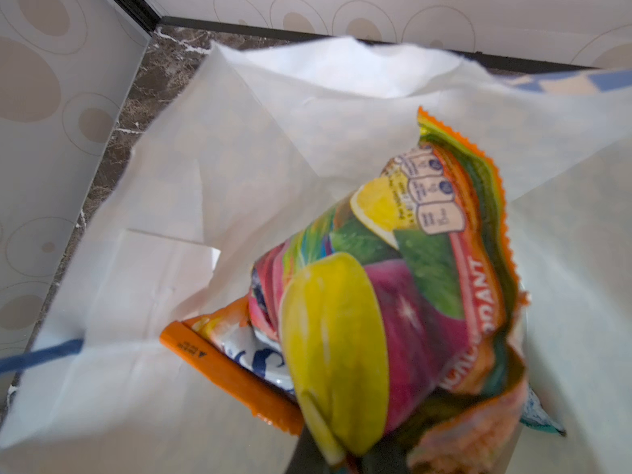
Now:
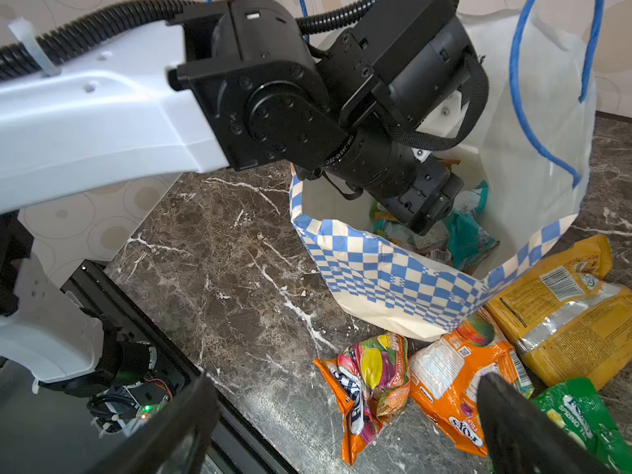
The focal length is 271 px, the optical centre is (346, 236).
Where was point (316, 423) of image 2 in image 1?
out of view
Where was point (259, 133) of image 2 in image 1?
moved
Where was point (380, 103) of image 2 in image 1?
moved
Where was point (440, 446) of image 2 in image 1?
out of view
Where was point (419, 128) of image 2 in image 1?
moved
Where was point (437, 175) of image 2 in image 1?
out of view
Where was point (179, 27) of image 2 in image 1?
out of view
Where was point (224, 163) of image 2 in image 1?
moved
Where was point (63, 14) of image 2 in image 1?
out of view
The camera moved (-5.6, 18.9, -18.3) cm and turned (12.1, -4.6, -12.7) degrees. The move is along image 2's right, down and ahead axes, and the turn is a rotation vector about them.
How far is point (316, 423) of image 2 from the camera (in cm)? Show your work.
Match in image 1: out of view, so can't triangulate
Depth ≈ 38.7 cm
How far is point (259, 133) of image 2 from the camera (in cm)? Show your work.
Match in image 1: it moved, so can't triangulate
Depth ≈ 14.4 cm
